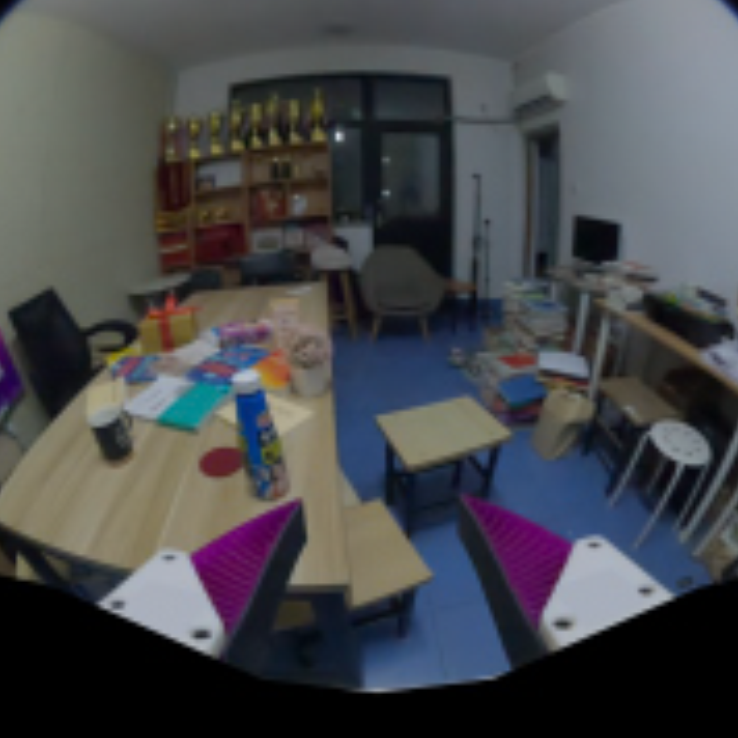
- the white stool at <677, 445> depth estimate: 0.99 meters
- the small wooden table at <441, 433> depth estimate: 1.23 meters
- the bottle at <259, 437> depth estimate: 0.52 meters
